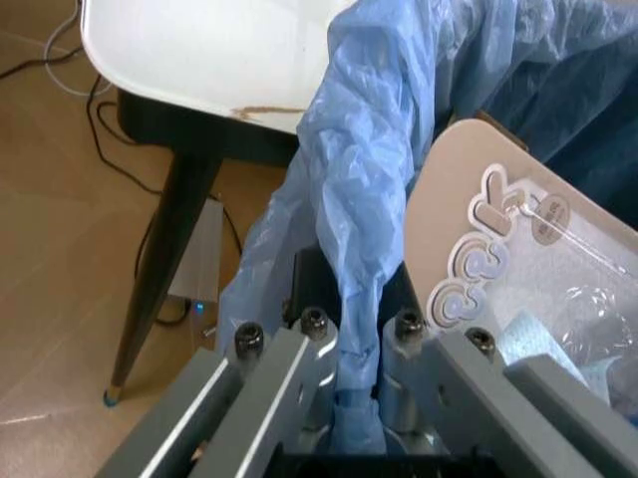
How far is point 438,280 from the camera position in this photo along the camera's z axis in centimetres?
11.9

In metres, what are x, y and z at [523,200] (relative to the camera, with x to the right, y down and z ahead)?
(0.073, -0.011, 0.112)

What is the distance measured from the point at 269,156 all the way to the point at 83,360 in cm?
72.6

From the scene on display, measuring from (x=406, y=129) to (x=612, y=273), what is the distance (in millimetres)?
91

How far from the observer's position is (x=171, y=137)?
0.21 meters

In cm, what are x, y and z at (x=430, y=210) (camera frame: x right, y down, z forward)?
(4.0, -0.8, 11.4)

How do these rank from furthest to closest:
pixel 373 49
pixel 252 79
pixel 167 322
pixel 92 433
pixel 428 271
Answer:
pixel 167 322 → pixel 92 433 → pixel 252 79 → pixel 428 271 → pixel 373 49

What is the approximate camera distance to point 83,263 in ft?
2.58

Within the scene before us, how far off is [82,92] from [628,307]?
47.13 inches

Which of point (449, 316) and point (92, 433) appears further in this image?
point (92, 433)

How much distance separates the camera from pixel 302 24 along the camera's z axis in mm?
265

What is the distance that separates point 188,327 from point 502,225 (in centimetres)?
87.0

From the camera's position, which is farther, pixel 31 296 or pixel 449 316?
pixel 31 296

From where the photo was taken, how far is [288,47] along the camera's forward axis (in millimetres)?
245

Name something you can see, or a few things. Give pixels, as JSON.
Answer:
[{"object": "crinkled light-blue bag", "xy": [379, 169]}, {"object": "flat clear package", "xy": [498, 249]}]

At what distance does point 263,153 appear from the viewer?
0.24m

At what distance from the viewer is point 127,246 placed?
2.797 feet

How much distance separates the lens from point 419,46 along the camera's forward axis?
101mm
